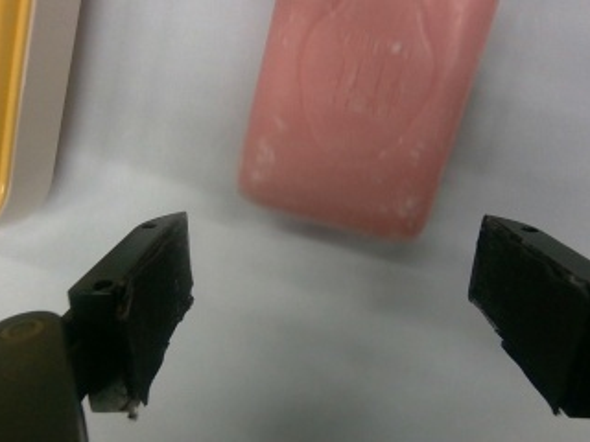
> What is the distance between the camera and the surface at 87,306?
Roughly 6.4cm.
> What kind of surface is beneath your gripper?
A plain whitish-grey surface
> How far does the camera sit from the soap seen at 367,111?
It's about 9.8cm away.
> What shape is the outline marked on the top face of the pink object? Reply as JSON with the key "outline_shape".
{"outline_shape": "oval"}
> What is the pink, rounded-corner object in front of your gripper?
A bar of soap
